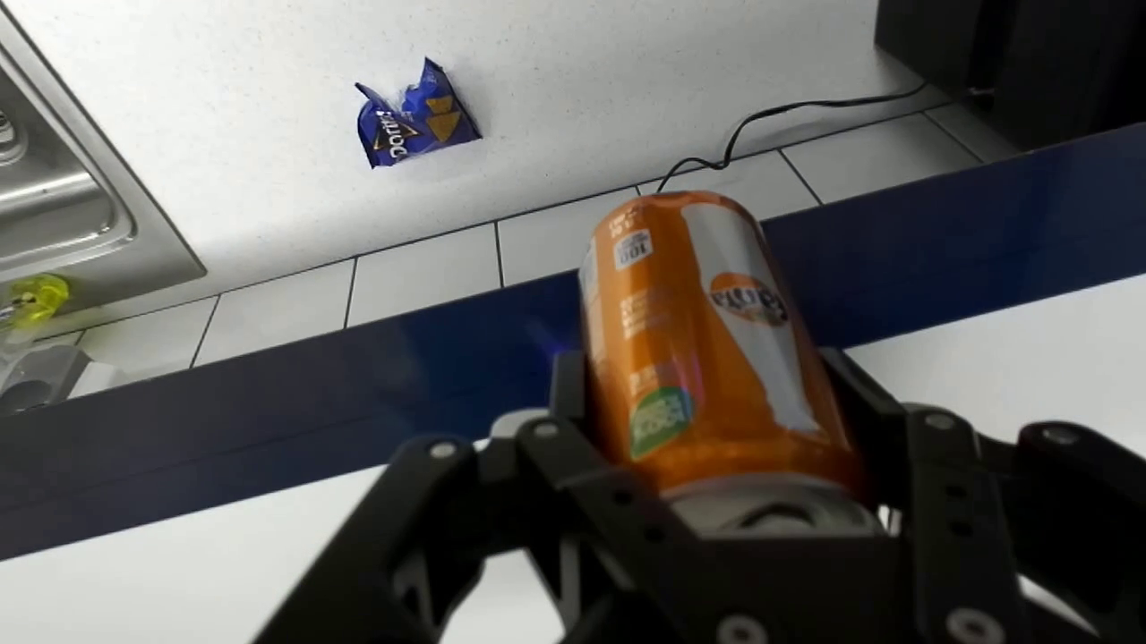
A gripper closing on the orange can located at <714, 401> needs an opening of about 4.9 cm.
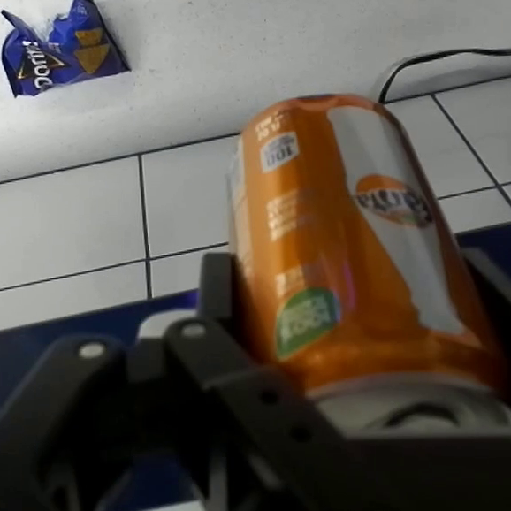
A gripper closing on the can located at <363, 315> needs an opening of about 5.2 cm.
